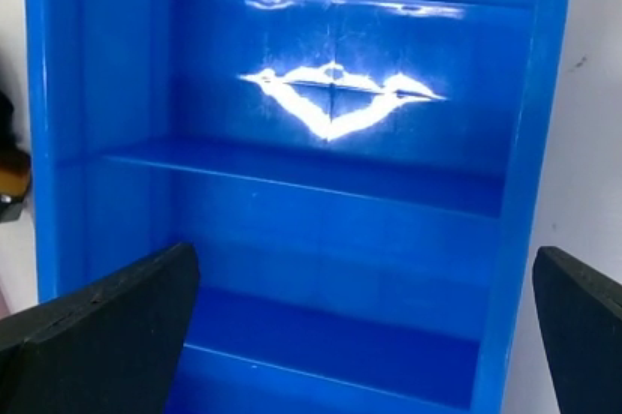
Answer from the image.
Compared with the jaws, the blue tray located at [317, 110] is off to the left.
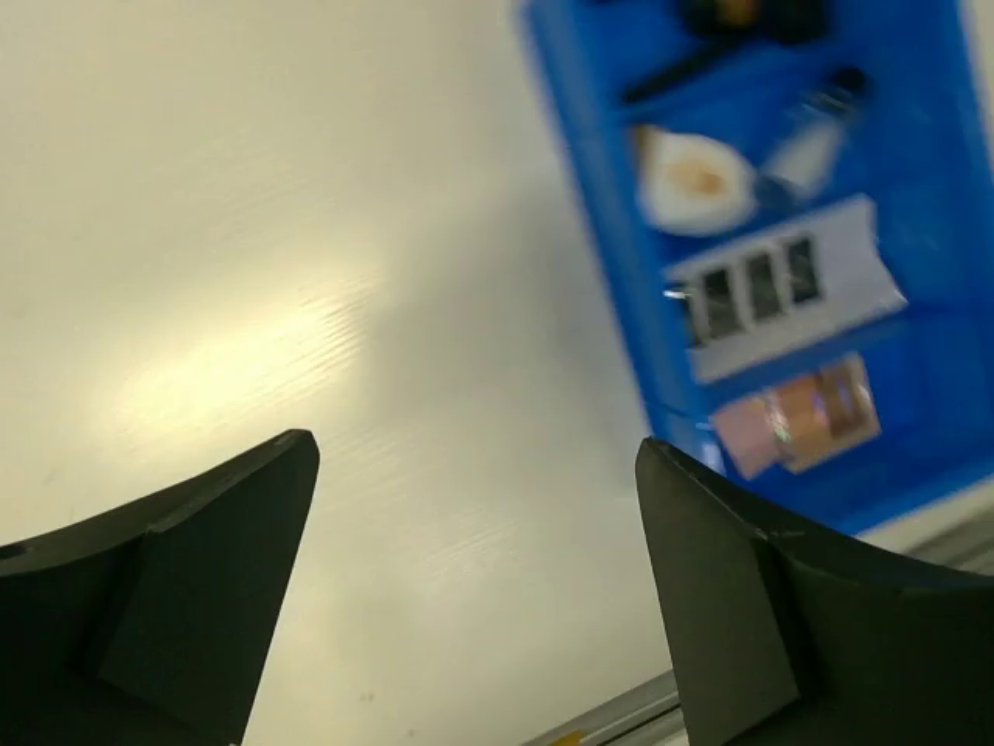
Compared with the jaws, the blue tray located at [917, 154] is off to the right.
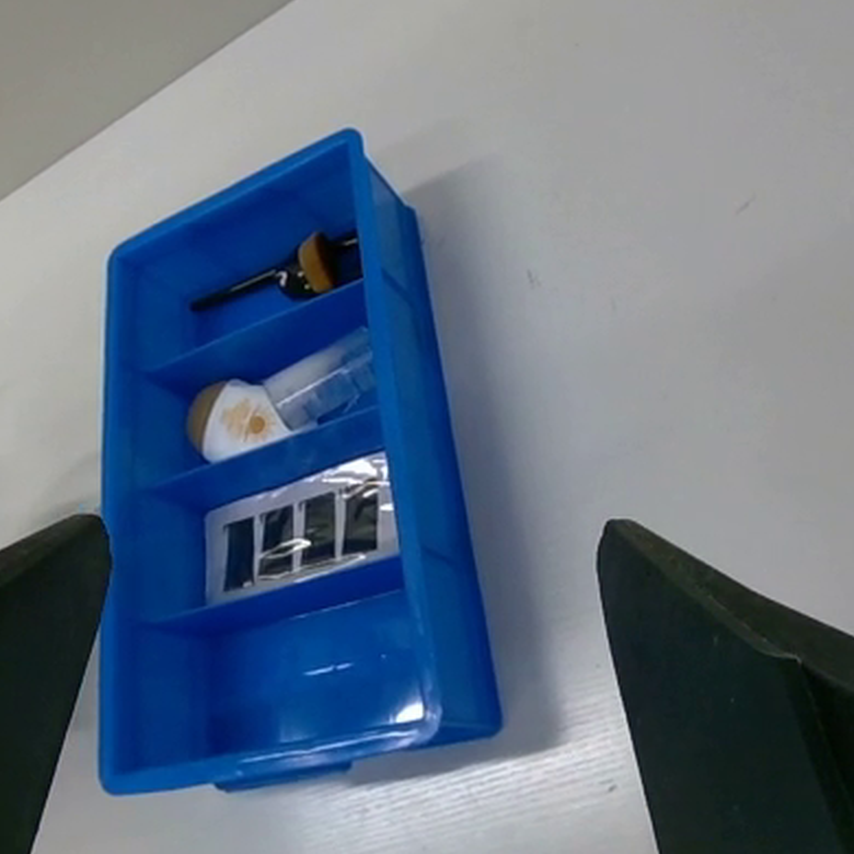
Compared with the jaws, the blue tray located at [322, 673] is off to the left.
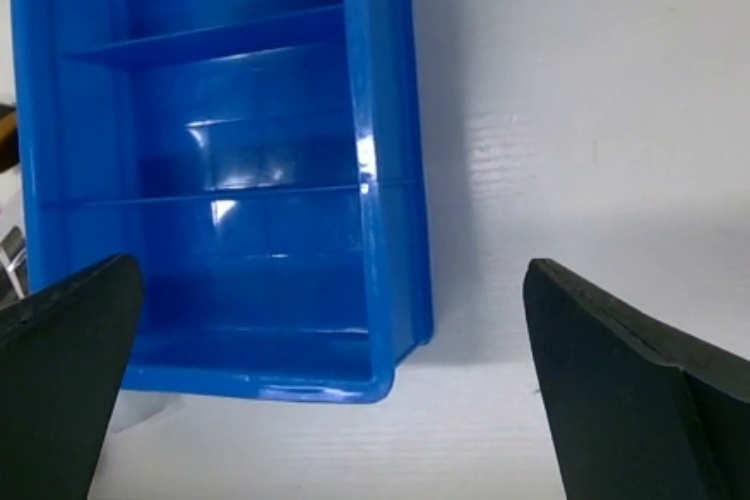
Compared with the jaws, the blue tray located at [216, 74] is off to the left.
